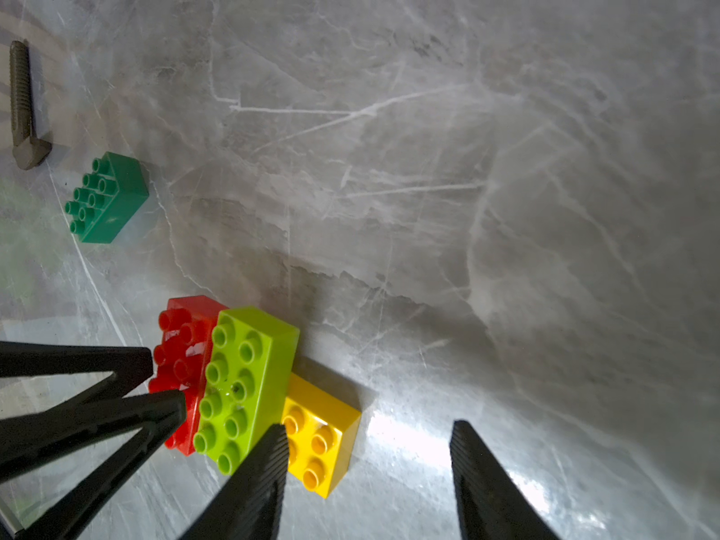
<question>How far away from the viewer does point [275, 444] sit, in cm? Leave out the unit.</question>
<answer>8.6</answer>
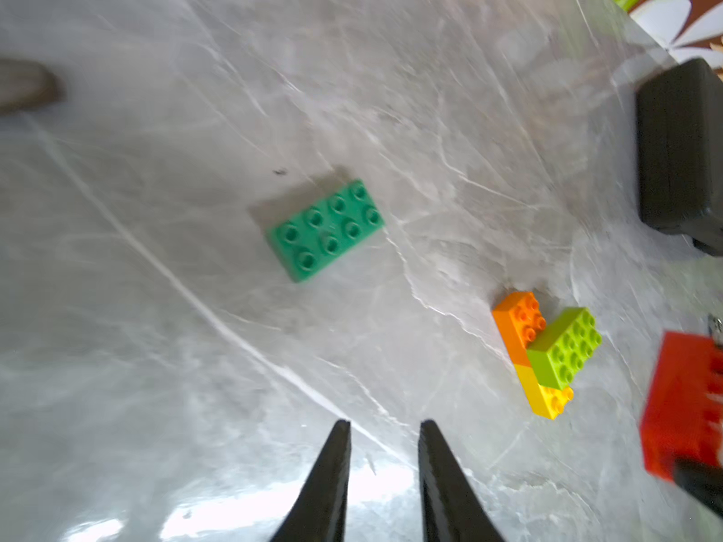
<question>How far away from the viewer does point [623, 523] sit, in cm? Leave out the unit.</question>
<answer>29.9</answer>
